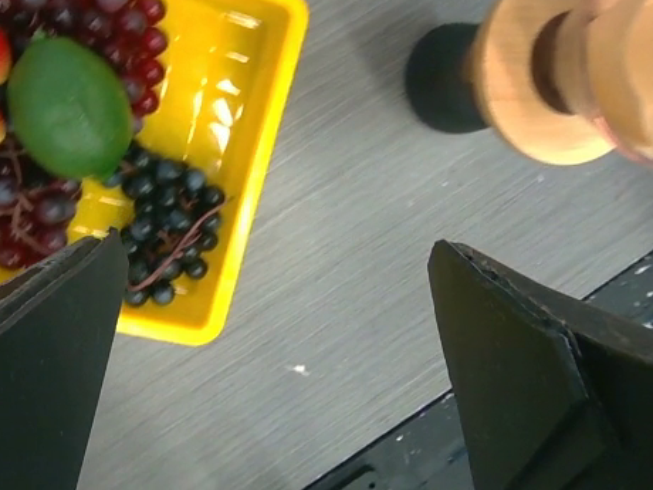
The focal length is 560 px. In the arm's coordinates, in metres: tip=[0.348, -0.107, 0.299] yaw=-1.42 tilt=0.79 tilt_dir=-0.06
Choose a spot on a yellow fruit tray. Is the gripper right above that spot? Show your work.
Yellow fruit tray: at (234, 24)
Where the gripper would land: (201, 166)
Error right in the picture: about 0.025 m
Error up in the picture: about 0.104 m
Picture right, in the arm's axes = (cos(yaw), sin(yaw)) = (cos(-1.42), sin(-1.42)) = (0.150, -0.989)
Picture up, in the arm's axes = (-sin(yaw), cos(yaw)) = (0.989, 0.150)
Move = error right * picture right + error up * picture up = 0.025 * (0.150, -0.989) + 0.104 * (0.989, 0.150) = (0.107, -0.009) m
Target = tip + move = (0.348, -0.107) + (0.107, -0.009) = (0.455, -0.116) m
Distance to move = sqrt(0.107^2 + (-0.009)^2) = 0.107 m
Lined up (within 0.02 m)? 0.107 >= 0.02, so no
